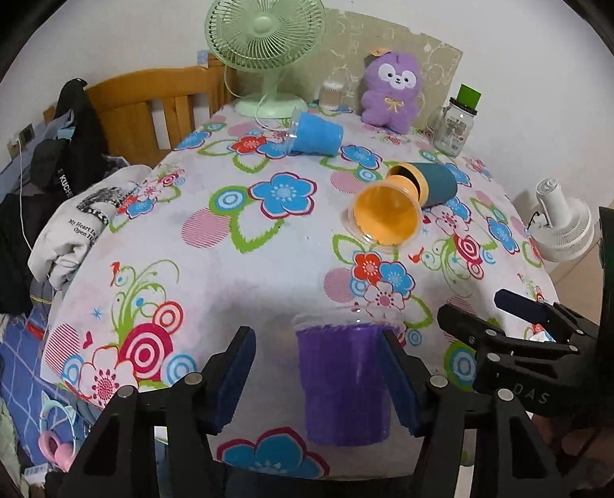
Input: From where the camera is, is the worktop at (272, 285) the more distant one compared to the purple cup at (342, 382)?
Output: yes
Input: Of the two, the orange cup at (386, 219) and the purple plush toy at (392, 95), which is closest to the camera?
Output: the orange cup
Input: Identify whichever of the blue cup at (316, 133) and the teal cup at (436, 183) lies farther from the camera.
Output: the blue cup
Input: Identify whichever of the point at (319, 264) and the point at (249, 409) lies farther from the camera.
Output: the point at (319, 264)
